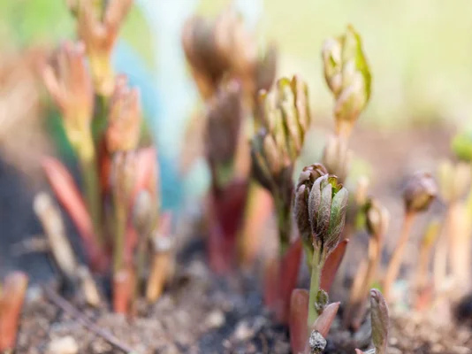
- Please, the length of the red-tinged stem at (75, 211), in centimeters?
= 5.4
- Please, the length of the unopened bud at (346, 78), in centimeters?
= 3.9
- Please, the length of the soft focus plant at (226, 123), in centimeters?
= 11.3
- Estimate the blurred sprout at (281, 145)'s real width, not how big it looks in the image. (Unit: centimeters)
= 1.8
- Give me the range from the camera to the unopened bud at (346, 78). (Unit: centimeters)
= 28.1
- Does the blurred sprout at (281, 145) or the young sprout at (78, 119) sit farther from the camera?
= young sprout
